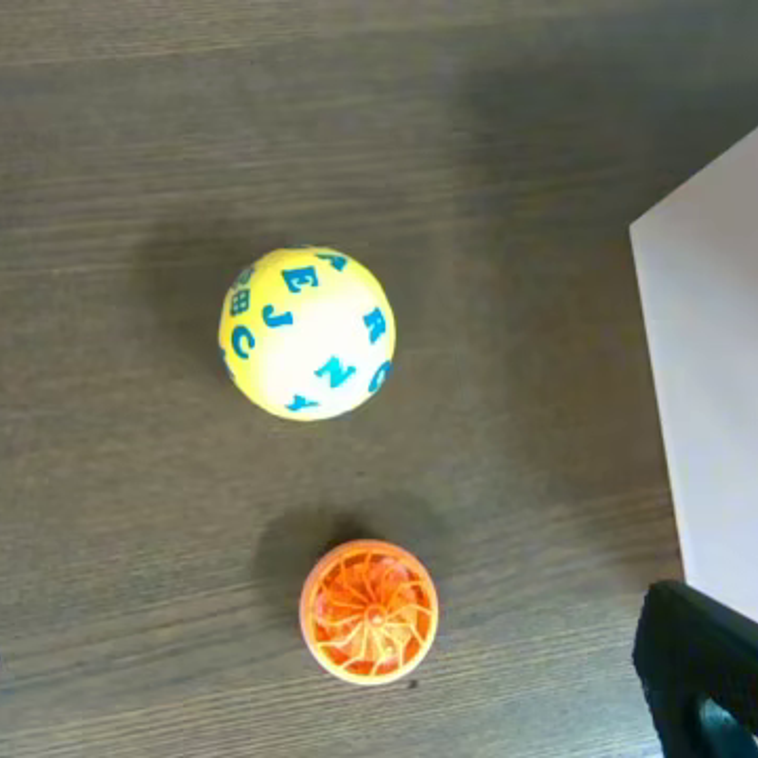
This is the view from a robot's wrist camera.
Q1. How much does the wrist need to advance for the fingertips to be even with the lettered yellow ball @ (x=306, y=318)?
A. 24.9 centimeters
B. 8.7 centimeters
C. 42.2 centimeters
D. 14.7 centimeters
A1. D. 14.7 centimeters

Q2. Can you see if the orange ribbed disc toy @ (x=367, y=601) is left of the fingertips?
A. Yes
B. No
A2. B. No

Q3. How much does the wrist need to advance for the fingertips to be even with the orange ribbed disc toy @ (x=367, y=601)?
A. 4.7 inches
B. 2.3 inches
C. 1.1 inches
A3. A. 4.7 inches

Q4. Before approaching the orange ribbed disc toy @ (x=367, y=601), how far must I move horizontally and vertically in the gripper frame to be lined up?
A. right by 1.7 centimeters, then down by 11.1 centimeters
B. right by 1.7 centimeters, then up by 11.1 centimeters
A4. A. right by 1.7 centimeters, then down by 11.1 centimeters

